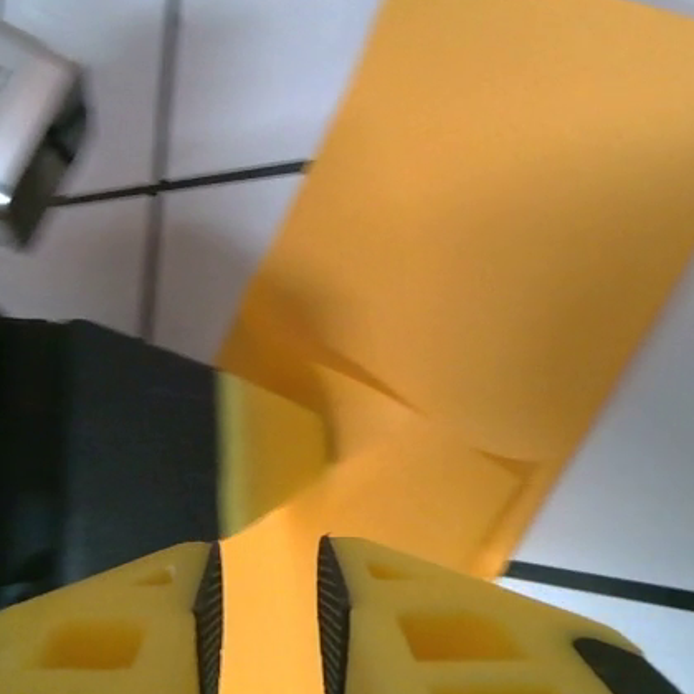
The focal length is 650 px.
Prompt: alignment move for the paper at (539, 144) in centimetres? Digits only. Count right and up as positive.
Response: (6.3, 4.4)

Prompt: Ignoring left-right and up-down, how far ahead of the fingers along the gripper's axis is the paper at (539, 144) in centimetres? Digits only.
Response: 8.7

